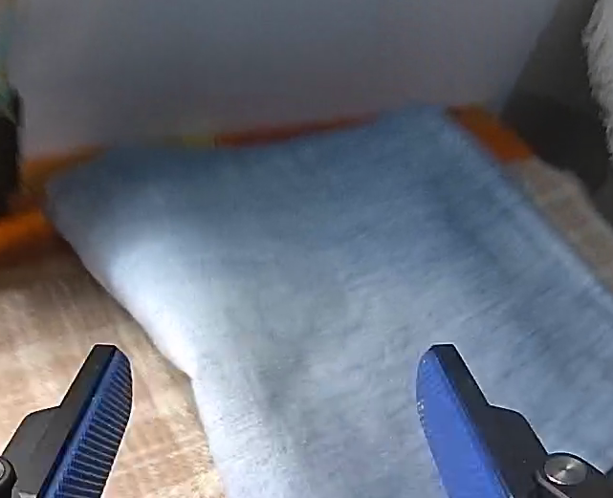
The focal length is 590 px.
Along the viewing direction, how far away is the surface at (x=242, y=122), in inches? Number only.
14.4
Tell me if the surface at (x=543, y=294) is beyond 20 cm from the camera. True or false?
true
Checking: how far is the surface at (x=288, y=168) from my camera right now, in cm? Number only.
32.3
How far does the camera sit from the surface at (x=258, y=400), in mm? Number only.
209
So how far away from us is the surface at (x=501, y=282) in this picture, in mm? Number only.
299
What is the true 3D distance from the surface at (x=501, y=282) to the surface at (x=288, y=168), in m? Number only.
0.131
